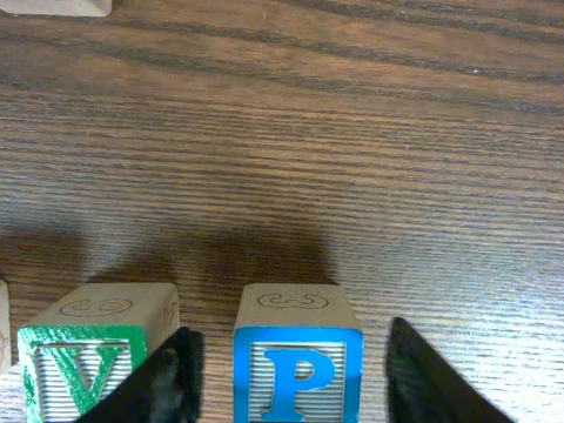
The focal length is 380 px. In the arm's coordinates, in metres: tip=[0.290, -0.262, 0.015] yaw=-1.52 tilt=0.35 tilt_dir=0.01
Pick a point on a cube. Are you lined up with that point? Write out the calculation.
Cube: at (297, 329)
Going straight down, the gripper lands at: (277, 347)
Offset right in the image ≈ 0.004 m
Offset up in the image ≈ 0.008 m
Image right, in the arm's axes = (cos(yaw), sin(yaw)) = (cos(-1.52), sin(-1.52)) = (0.051, -0.999)
Image up, in the arm's axes = (-sin(yaw), cos(yaw)) = (0.999, 0.051)
Move = offset right × image right + offset up × image up = 0.004 × (0.051, -0.999) + 0.008 × (0.999, 0.051) = (0.008, -0.004) m
New position = tip + move = (0.290, -0.262) + (0.008, -0.004) = (0.298, -0.266) m
Length of the move = √(0.008² + (-0.004)²) = 0.009 m
Lined up (within 0.02 m)? 0.009 < 0.02, so yes
